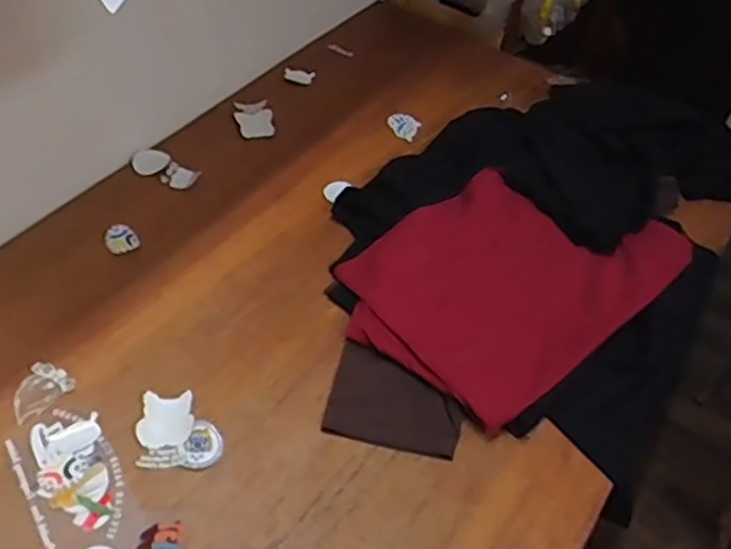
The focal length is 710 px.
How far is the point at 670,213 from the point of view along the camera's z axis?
121.8 centimetres

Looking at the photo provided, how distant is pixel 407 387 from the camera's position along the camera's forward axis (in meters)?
0.958

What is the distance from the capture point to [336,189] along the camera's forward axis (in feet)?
3.853

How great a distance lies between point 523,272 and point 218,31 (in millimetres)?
755

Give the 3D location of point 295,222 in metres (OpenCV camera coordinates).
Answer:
(-0.112, -0.084, 1.137)

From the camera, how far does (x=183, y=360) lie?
3.114ft

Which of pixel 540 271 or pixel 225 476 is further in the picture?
pixel 540 271

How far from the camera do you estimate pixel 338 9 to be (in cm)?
154.7

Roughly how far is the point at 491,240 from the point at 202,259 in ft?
1.455

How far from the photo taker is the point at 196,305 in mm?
1015

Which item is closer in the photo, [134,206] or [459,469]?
[459,469]

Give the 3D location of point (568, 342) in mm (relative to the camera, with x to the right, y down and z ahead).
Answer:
(292, 98, 1029)

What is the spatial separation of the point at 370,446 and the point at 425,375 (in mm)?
122

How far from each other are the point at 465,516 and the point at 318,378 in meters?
0.260

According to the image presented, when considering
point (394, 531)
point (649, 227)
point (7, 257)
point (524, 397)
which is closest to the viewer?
point (394, 531)

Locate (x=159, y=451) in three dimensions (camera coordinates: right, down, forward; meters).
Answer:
(-0.252, 0.217, 0.861)

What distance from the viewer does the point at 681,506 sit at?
70.11 inches

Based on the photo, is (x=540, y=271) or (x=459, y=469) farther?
(x=540, y=271)

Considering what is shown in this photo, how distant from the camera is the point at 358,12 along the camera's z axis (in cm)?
160.4

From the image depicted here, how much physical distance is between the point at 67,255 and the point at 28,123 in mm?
205

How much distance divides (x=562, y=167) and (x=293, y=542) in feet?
2.410

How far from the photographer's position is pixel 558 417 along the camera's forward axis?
45.46 inches

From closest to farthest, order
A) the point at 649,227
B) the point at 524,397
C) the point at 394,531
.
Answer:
the point at 394,531, the point at 524,397, the point at 649,227
